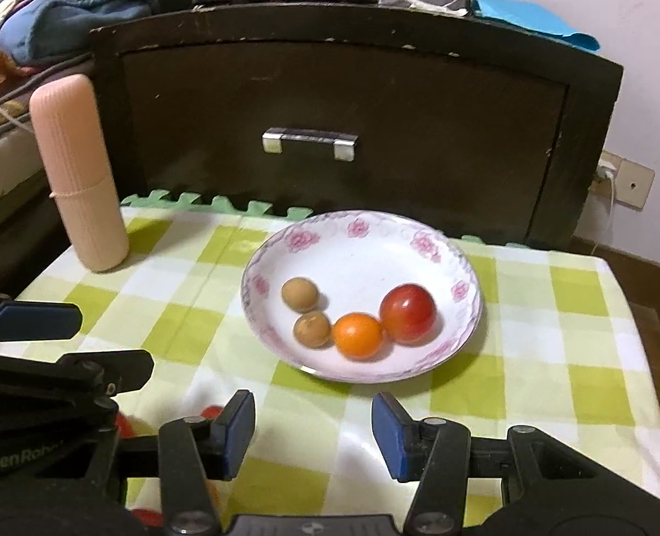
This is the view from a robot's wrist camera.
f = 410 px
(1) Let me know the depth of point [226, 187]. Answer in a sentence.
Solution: From the viewpoint of this photo, point [226, 187] is 453 mm away.
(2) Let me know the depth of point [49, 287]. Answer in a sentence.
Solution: From the viewpoint of this photo, point [49, 287] is 344 mm away.
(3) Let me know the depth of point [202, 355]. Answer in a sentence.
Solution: From the viewpoint of this photo, point [202, 355] is 295 mm away.
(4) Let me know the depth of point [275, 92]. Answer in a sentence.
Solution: From the viewpoint of this photo, point [275, 92] is 371 mm away.
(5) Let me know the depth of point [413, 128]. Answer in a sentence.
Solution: From the viewpoint of this photo, point [413, 128] is 358 mm away.
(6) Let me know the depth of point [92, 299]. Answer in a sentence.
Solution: From the viewpoint of this photo, point [92, 299] is 334 mm away.
